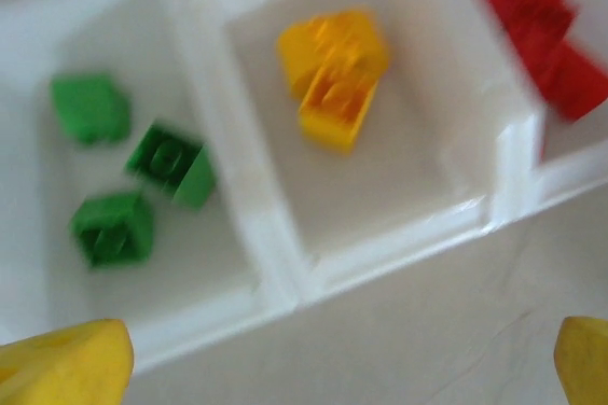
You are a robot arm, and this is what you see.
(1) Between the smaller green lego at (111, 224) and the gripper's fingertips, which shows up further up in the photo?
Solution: In the photo, the smaller green lego at (111, 224) appears further up.
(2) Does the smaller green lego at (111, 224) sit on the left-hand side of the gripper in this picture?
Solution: Yep.
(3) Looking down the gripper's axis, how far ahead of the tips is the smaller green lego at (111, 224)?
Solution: 12.1cm more.
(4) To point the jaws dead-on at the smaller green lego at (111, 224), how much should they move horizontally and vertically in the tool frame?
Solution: It's 12.0cm to the left and 4.5cm down in the gripper's frame.
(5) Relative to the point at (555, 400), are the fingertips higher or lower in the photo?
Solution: In the photo, the fingertips appear higher than the point at (555, 400).
